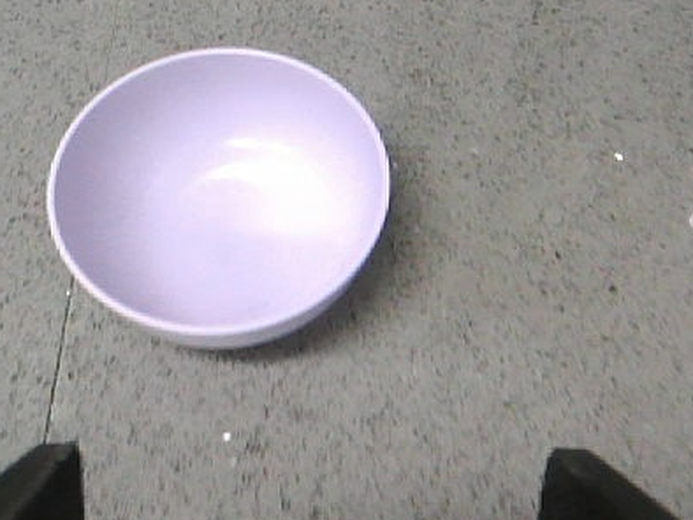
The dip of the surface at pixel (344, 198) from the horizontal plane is 60°.
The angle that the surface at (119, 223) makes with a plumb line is 40°.
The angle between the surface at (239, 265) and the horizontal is 2°.
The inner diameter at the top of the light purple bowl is 13 cm.
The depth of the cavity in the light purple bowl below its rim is 5 cm.
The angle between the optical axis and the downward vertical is 31°.
